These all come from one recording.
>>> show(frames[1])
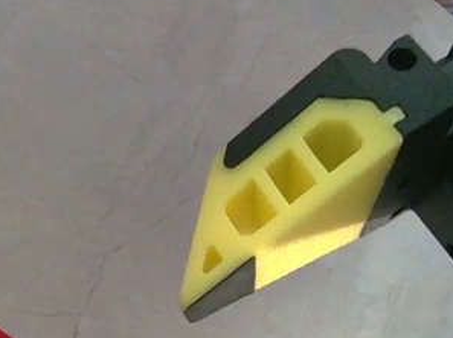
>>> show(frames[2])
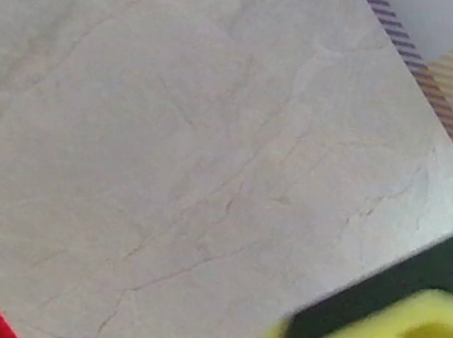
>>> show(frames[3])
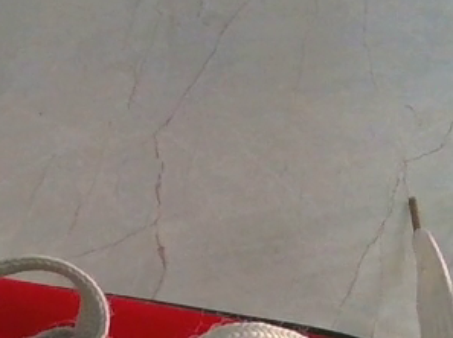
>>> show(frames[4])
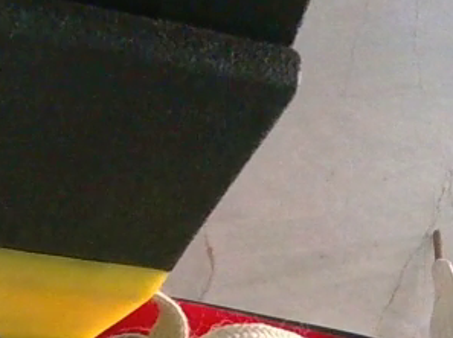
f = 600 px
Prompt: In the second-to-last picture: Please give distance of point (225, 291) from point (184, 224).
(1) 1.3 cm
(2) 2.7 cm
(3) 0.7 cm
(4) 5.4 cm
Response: (2) 2.7 cm

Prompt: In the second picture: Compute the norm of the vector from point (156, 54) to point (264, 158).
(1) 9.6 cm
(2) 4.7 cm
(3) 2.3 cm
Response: (1) 9.6 cm

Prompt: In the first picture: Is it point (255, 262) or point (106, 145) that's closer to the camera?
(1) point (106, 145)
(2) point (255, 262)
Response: (2) point (255, 262)

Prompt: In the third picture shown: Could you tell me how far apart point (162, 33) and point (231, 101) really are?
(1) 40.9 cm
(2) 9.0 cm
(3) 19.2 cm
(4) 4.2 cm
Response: (4) 4.2 cm

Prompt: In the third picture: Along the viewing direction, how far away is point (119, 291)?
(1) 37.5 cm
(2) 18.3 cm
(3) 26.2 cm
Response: (2) 18.3 cm

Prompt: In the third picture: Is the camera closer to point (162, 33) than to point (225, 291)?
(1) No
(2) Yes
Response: (1) No

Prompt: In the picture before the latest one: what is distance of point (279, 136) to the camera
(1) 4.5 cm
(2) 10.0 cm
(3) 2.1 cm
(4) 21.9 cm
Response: (4) 21.9 cm

